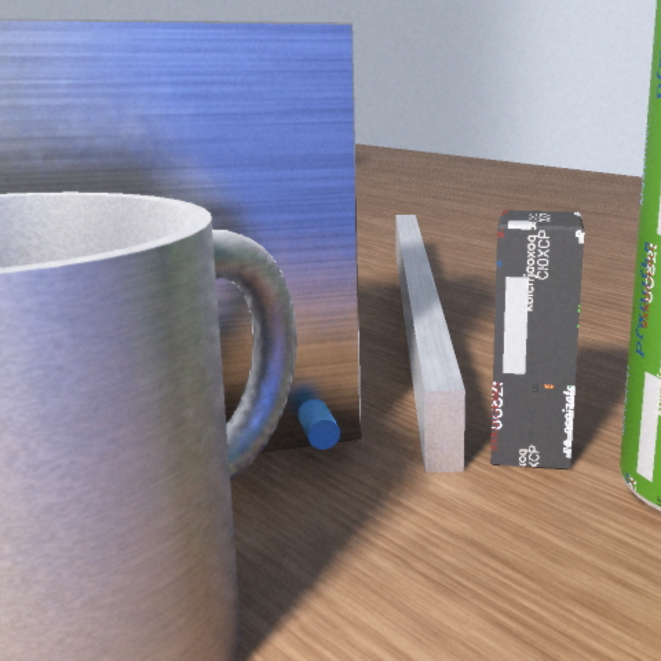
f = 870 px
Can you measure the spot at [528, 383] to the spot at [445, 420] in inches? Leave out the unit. 0.9
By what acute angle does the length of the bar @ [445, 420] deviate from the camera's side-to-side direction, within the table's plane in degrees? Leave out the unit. 88
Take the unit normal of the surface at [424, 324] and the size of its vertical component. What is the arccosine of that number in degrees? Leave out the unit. 0
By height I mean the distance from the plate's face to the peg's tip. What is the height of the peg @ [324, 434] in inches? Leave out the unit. 0.6
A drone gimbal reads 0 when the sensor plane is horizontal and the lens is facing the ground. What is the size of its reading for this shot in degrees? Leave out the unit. 72
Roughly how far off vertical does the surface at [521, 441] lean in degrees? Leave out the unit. 0
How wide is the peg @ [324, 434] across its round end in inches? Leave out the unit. 0.3
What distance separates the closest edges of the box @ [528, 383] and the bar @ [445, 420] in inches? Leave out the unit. 0.3
